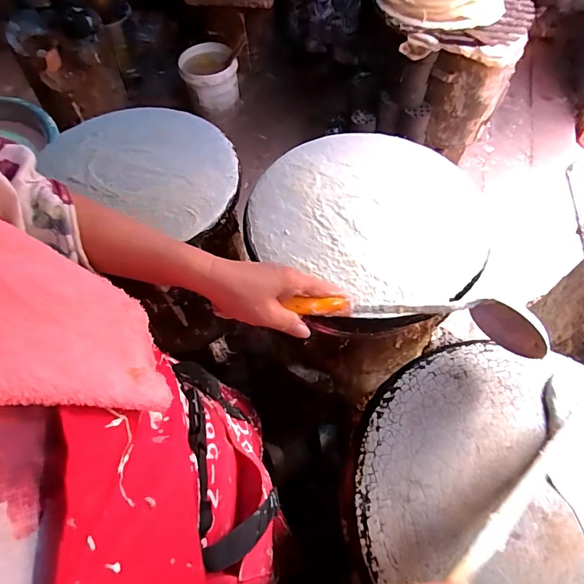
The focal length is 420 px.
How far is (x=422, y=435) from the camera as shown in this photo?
1.639 feet

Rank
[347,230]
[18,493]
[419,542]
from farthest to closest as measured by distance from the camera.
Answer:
[347,230], [419,542], [18,493]

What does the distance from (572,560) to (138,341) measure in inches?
18.88

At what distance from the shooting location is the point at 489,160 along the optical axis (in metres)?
2.011

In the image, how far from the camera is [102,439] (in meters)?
0.225

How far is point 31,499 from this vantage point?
0.621 ft

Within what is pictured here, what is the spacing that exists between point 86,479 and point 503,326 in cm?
45.7

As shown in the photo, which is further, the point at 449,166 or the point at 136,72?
the point at 136,72

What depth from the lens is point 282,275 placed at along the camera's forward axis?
1.349ft

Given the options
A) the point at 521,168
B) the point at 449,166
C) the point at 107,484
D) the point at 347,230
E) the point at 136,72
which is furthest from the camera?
the point at 136,72

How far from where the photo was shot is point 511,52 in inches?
53.94

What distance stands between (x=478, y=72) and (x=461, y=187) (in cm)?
109.1

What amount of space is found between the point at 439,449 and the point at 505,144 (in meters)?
2.008

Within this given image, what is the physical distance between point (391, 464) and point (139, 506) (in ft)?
1.065

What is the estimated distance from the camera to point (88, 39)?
1845 millimetres

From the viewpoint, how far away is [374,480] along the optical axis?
486mm

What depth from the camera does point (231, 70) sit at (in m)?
1.938

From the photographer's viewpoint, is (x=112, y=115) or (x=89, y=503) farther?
(x=112, y=115)

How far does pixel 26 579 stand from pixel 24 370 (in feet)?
0.283

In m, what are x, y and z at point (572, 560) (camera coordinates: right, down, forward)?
(0.283, 0.272, 0.435)

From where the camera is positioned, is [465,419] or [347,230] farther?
[347,230]

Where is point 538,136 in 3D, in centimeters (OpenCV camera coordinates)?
(122.2, -77.0, 211.4)

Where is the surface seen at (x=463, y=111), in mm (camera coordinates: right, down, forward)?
(661, -696, 1638)
